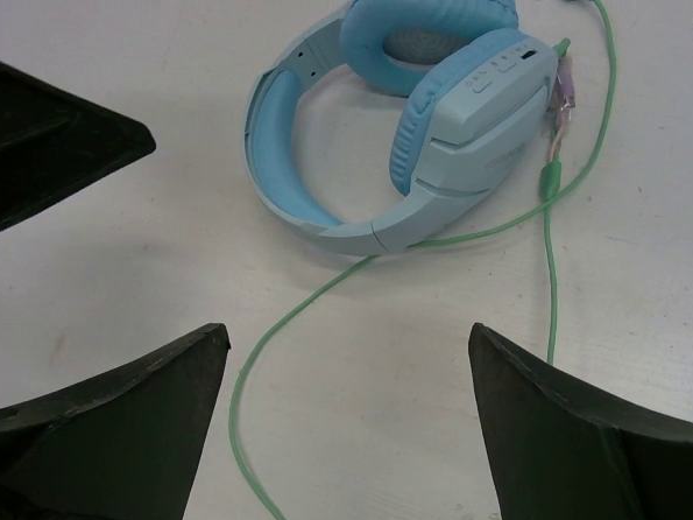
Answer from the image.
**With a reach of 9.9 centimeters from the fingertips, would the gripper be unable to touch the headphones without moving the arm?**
Yes

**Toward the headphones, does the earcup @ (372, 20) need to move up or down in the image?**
Down

